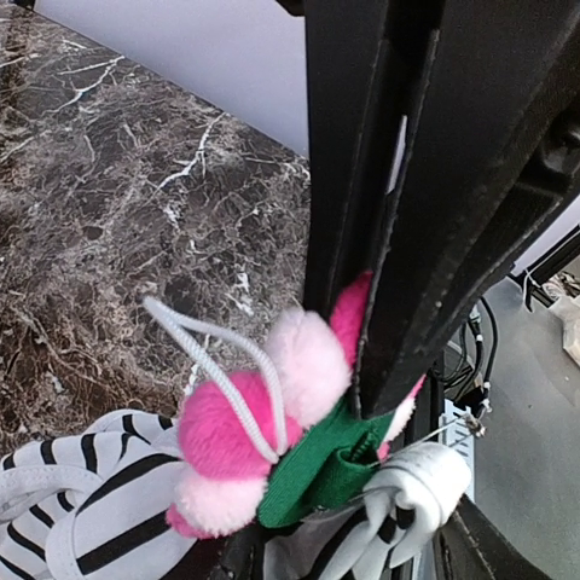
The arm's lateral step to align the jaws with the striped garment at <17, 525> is 14.1 cm left.
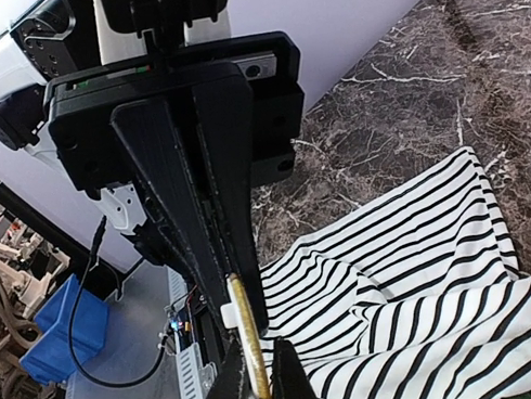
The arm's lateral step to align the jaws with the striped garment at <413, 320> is 11.4 cm right.
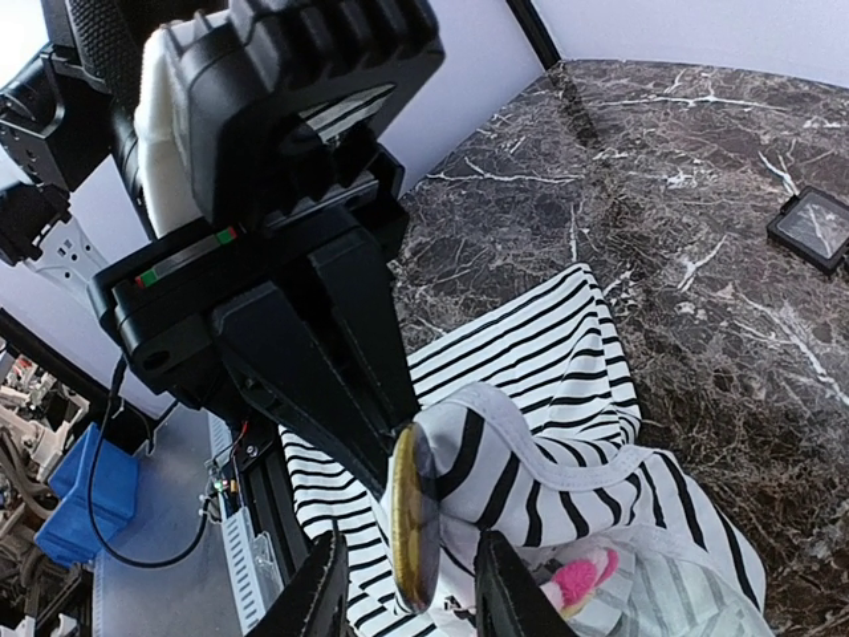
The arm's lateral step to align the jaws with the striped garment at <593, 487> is 6.4 cm right.
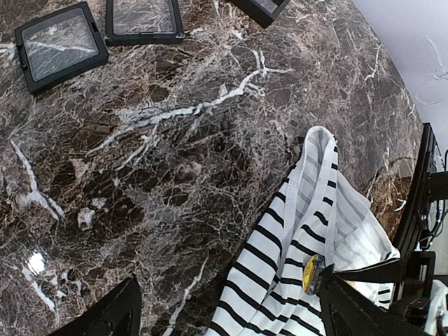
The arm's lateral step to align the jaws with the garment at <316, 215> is 8.6 cm right.
